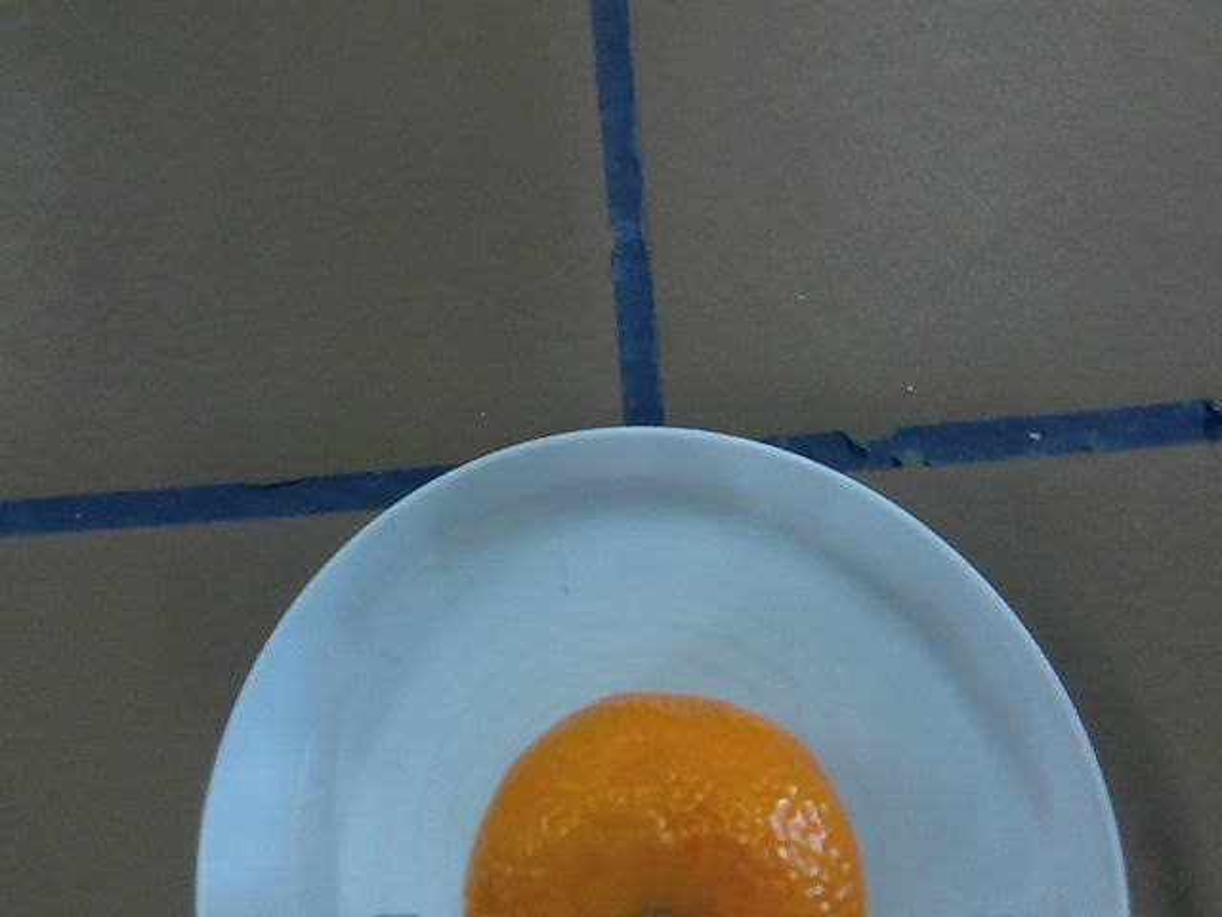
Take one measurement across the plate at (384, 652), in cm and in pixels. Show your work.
Actual size ≈ 16.9 cm
Opposite edges: (251, 672), (1053, 672)
Apparent size = 1053 - 251 = 802 px
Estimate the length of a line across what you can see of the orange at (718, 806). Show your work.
Actual size ≈ 7.0 cm
Opposite edges: (491, 806), (841, 806)
Apparent size = 841 - 491 = 350 px
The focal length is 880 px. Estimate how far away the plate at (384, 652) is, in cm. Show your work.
Depth = focal length · actual size / apparent size = 880 · 16.9 / 802 = 18.5 cm
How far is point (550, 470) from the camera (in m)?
0.196
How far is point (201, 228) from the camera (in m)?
0.240
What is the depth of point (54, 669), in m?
0.223
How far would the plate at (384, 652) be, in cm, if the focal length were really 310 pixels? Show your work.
Depth = focal length · actual size / apparent size = 310 · 16.9 / 802 = 6.5 cm
